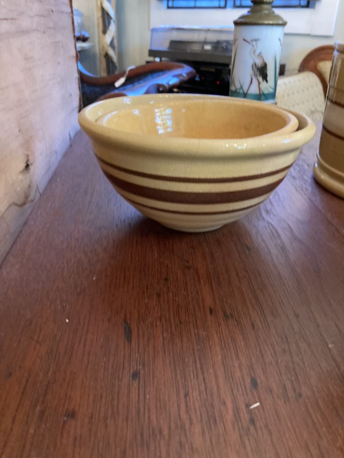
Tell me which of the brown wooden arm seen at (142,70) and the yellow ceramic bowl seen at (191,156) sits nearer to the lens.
The yellow ceramic bowl.
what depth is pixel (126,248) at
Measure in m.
0.647m.
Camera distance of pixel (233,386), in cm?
50.1cm.
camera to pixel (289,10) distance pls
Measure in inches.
87.4in.
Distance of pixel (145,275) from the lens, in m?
0.606m.
